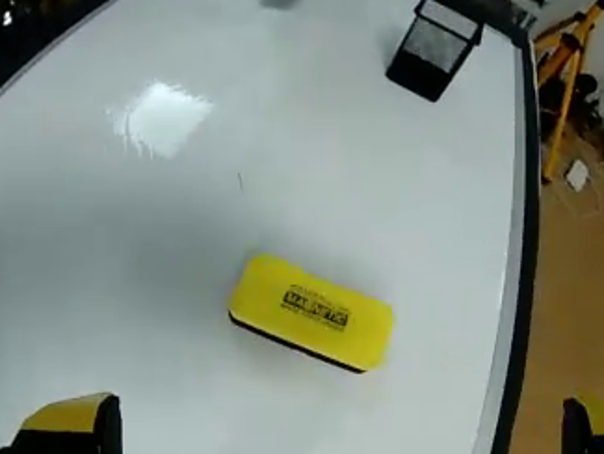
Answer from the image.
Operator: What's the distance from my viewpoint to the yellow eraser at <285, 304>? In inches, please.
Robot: That's 10.2 inches.
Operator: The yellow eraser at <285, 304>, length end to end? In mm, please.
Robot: 111 millimeters or so.
